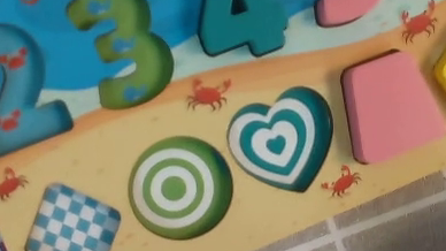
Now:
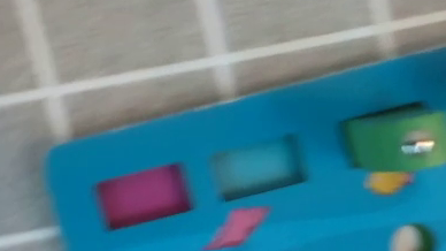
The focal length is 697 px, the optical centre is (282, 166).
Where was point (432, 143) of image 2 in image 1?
out of view
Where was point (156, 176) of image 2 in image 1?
out of view
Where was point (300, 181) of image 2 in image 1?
out of view
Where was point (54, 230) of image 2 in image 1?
out of view
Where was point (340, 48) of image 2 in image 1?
out of view
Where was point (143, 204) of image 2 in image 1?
out of view
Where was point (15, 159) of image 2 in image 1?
out of view
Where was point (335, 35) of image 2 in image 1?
out of view
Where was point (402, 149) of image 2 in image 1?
out of view
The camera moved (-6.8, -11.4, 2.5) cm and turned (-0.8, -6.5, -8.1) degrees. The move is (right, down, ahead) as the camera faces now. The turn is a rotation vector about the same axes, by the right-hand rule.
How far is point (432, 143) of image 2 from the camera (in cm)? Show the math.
Same point in image 1: out of view, so can't triangulate
Depth by eye ≈ 16.2 cm
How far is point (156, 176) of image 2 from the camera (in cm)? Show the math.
Same point in image 1: out of view, so can't triangulate
Depth by eye ≈ 19.4 cm
